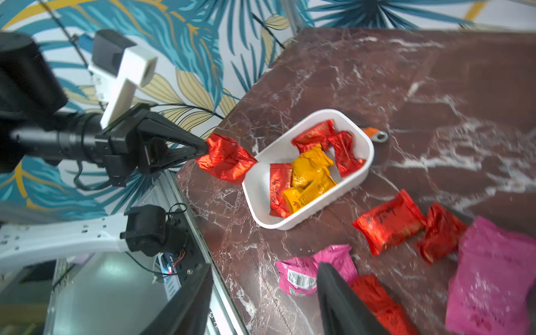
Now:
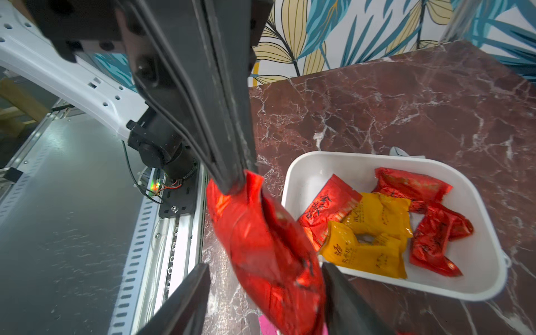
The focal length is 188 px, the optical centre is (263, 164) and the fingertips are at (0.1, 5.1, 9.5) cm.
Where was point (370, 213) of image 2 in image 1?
[303, 168]
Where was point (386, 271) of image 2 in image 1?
[325, 189]
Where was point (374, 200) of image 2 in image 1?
[301, 159]
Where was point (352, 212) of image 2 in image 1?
[293, 176]
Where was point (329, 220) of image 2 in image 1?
[284, 192]
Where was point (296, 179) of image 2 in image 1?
[255, 187]
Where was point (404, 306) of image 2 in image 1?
[354, 204]
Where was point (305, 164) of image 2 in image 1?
[253, 172]
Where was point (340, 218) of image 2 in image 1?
[289, 186]
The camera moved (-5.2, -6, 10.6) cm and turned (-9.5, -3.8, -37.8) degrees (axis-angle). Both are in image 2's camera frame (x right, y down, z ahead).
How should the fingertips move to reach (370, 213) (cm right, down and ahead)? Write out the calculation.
Match in image 1: (303, 168)
Lens distortion: small
Corrected for the turn = (303, 168) rotated by (9.5, 3.8, 37.8) degrees = (314, 167)
Shift in x = 314 - 370 = -56 px
Pixels from centre = 314 - 263 = 51 px
Depth = (focal length * move right - pixels from centre * move ahead) / shift = (188 * (-5.2) - 51 * 10.6) / (-56) = (-977.6 - 540.6) / (-56) = -1518.2 / (-56) = 27.1 cm
Right of the camera ≈ 15.5 cm
Down from the camera ≈ 6.5 cm
Offset = (right, down, depth) - fingertips = (15.5, 6.5, 27.1) - (0.1, 5.1, 9.5) = (15.4, 1.4, 17.6) cm
Is that point where the fingertips would close? no
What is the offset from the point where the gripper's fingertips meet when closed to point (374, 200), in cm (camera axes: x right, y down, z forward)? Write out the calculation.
Match in image 1: (301, 159)
Lens distortion: small
Corrected for the turn = (301, 159) rotated by (9.5, 3.8, 37.8) degrees = (319, 159)
Shift in x = 319 - 374 = -55 px
Pixels from centre = 319 - 263 = 56 px
Depth = (focal length * move right - pixels from centre * move ahead) / shift = (188 * (-5.2) - 56 * 10.6) / (-55) = (-977.6 - 593.6) / (-55) = -1571.2 / (-55) = 28.6 cm
Right of the camera ≈ 17.0 cm
Down from the camera ≈ 5.0 cm
Offset = (right, down, depth) - fingertips = (17.0, 5.0, 28.6) - (0.1, 5.1, 9.5) = (16.9, -0.1, 19.1) cm
Is that point where the fingertips would close? no
